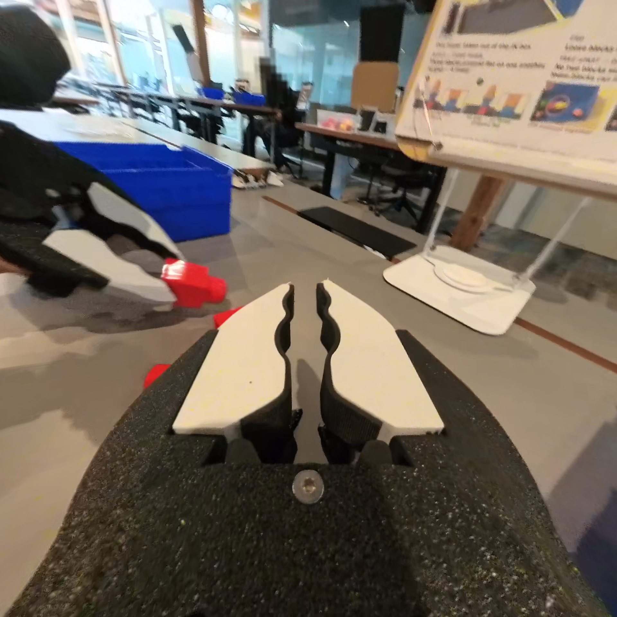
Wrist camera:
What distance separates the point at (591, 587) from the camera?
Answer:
14.0 cm
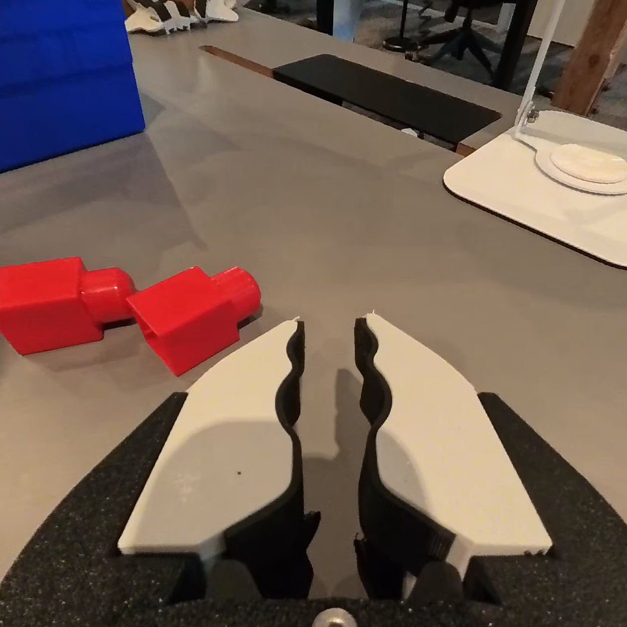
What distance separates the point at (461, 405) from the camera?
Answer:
8.5 cm
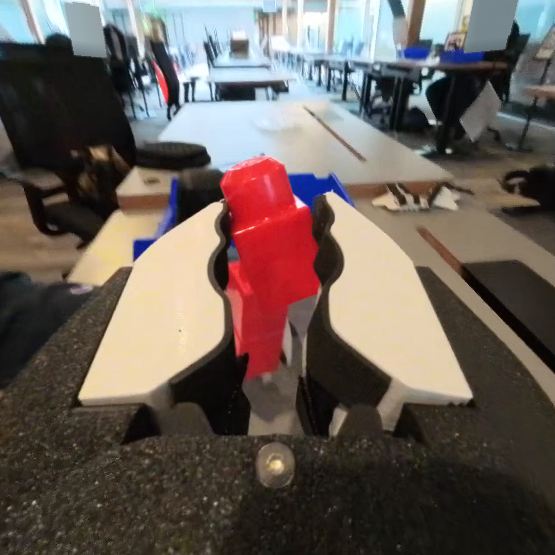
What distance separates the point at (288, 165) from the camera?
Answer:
82.3 cm
